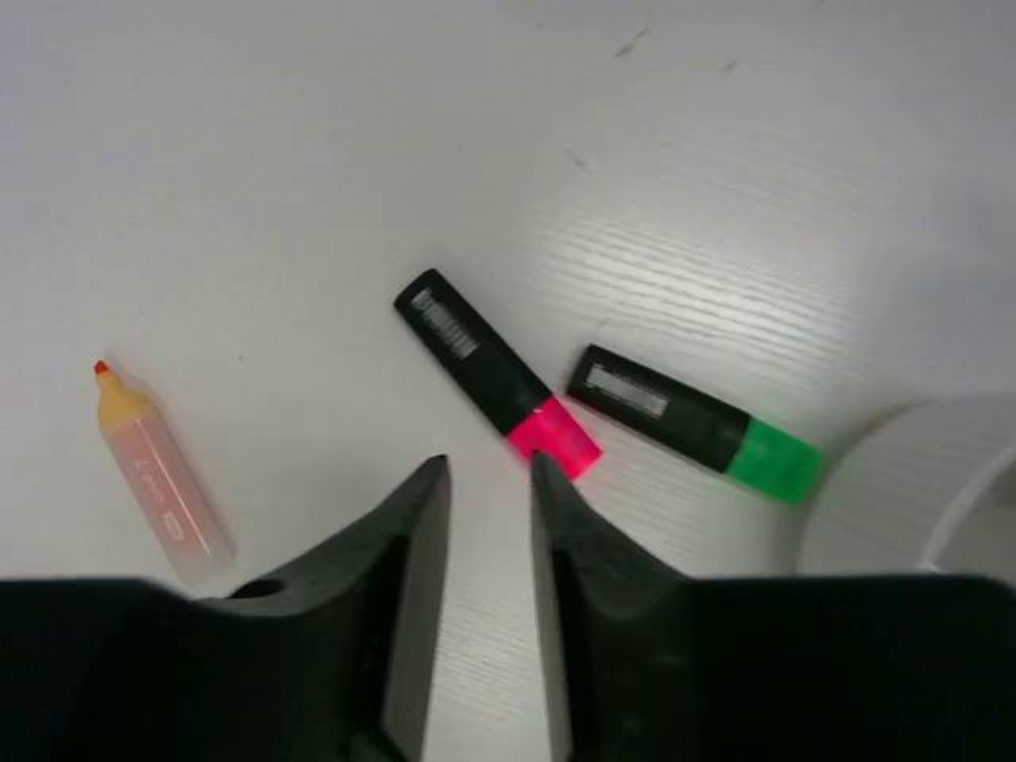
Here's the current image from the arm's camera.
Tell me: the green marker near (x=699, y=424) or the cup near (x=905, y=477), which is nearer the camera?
the cup
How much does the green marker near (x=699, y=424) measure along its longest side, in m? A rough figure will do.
about 0.11 m
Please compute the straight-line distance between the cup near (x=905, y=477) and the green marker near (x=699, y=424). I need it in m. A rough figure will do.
about 0.07 m
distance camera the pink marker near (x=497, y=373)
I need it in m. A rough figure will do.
about 0.25 m
